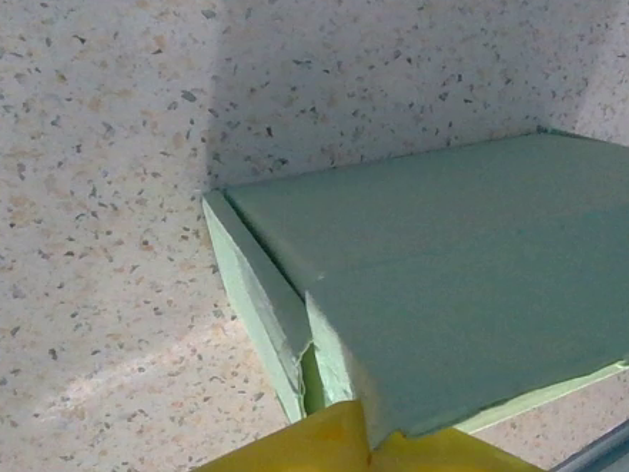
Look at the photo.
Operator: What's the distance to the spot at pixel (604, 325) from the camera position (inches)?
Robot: Estimated at 4.0 inches.
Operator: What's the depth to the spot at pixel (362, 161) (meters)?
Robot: About 0.212 meters.
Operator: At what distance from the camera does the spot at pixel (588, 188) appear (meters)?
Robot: 0.159 meters or so.
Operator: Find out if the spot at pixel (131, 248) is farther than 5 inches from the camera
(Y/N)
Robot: Y
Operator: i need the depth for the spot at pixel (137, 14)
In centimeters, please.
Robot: The depth is 17.1 centimeters.
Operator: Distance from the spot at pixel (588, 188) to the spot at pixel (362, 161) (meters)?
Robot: 0.084 meters or so.
